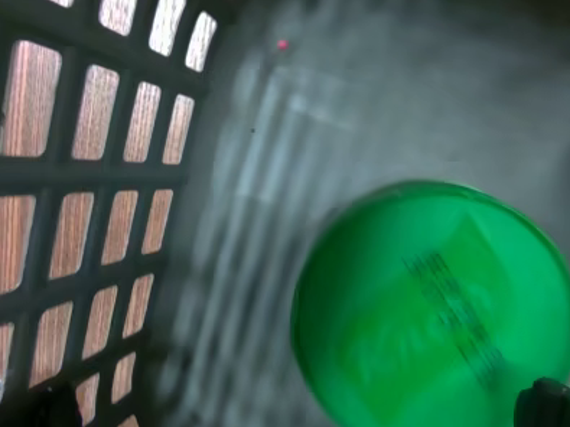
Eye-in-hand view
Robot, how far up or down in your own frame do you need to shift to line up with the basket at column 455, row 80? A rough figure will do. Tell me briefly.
Approximately 0.05 m up.
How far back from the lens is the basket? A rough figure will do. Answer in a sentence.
It's about 0.18 m away.
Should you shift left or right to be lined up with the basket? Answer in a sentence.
For the basket, it's right.
